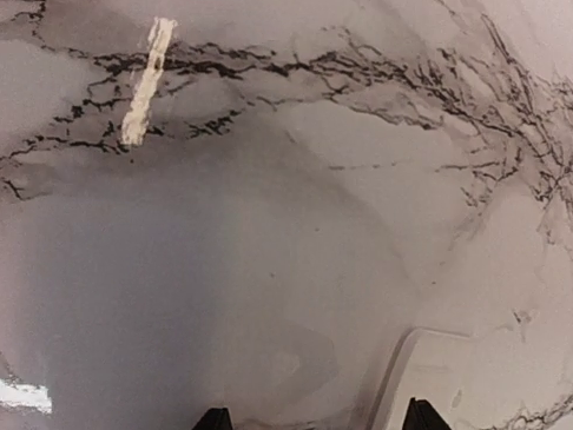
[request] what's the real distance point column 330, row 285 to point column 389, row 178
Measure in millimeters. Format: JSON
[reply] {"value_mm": 34}
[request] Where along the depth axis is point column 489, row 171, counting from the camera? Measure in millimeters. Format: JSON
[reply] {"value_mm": 126}
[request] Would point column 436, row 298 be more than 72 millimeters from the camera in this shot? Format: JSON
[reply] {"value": true}
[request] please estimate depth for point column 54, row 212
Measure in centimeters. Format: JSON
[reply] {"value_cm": 8.0}
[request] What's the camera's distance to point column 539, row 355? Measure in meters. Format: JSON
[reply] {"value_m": 0.146}
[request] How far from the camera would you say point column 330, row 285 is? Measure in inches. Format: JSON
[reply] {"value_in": 4.2}
